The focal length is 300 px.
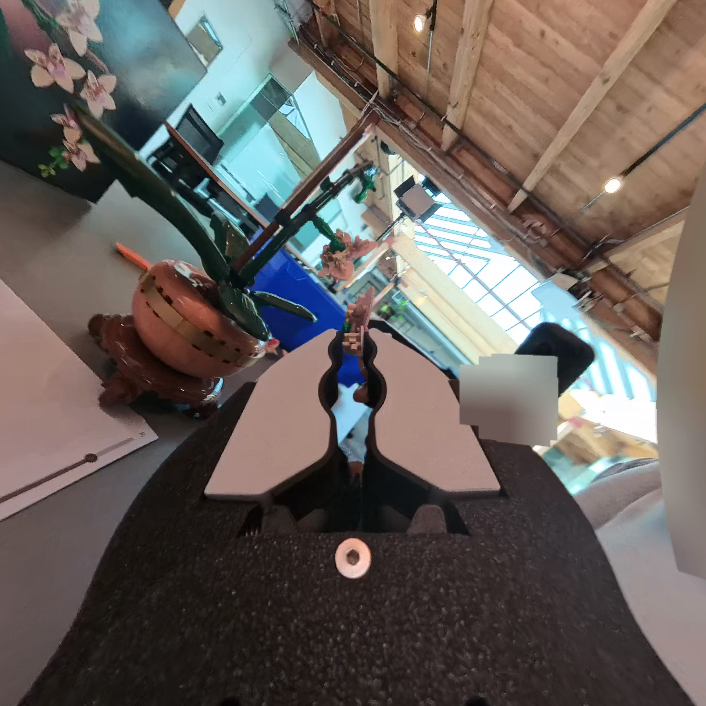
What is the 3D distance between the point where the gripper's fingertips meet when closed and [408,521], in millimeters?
96

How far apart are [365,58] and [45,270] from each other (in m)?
5.918

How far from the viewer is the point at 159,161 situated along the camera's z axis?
2.443 meters

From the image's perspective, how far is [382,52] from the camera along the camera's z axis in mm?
3621

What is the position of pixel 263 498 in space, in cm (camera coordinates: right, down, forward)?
(-1.9, 3.1, 6.3)

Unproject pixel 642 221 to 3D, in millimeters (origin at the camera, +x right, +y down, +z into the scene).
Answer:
(2898, -1310, 2960)

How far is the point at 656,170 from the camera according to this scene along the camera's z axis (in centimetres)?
252.6

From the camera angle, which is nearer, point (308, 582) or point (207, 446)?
point (308, 582)

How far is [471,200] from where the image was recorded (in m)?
4.163

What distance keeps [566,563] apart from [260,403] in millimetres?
77

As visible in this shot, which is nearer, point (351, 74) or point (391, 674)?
point (391, 674)

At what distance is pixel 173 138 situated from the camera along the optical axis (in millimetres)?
2181

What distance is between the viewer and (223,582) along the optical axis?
4.7 cm

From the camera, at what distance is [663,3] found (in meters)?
1.675

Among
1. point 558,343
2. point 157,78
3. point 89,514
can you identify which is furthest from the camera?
point 157,78

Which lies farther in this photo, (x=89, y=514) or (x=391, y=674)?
(x=89, y=514)

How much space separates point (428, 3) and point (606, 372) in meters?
5.368

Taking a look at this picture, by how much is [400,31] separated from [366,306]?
5.103m

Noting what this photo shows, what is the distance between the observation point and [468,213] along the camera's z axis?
424.0 cm

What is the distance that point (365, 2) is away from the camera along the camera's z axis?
3551 millimetres

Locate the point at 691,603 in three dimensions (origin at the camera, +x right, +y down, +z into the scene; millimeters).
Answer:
(181, 134, 159)

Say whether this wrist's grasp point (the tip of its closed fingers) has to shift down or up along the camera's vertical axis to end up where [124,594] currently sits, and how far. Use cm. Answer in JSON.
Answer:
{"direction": "down", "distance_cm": 4.9}

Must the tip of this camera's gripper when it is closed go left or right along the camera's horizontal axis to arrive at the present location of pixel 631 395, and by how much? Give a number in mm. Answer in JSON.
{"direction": "right", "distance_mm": 4357}

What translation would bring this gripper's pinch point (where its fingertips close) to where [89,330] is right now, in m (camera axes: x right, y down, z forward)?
(-0.163, -0.005, 0.039)

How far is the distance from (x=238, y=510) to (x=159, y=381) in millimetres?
134

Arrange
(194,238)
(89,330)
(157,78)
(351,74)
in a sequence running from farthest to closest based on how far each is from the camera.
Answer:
(351,74)
(157,78)
(89,330)
(194,238)
